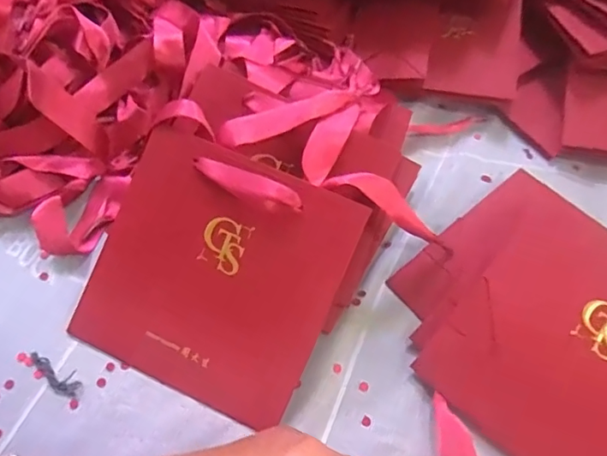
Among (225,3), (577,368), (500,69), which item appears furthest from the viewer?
(225,3)

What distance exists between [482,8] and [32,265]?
0.393 metres

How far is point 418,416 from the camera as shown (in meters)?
0.295

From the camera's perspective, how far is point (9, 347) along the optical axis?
0.993 ft

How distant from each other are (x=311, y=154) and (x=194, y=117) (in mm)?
73

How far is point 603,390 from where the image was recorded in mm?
282

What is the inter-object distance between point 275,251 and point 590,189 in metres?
0.262

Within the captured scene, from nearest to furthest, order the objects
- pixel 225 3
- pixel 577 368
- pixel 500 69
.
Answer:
pixel 577 368, pixel 500 69, pixel 225 3

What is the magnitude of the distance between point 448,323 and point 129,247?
194 millimetres

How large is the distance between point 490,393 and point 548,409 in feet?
0.102

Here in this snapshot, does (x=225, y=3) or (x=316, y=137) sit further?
(x=225, y=3)

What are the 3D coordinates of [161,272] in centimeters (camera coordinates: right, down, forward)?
(-8.3, 2.6, 30.0)

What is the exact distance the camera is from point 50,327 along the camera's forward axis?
1.015 feet

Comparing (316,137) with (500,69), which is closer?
(316,137)

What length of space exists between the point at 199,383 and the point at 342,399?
0.083 metres

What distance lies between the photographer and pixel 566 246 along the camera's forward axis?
31.7 cm

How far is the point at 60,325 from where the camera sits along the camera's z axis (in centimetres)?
31.1

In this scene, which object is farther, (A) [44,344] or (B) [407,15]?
(B) [407,15]

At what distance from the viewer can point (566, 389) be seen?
286 millimetres

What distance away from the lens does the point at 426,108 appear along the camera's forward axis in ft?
1.406

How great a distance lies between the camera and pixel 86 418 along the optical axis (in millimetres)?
288

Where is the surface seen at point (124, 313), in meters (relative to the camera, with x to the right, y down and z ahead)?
(-0.106, 0.050, 0.303)

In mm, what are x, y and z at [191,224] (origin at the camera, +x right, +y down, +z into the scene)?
(-65, -2, 296)
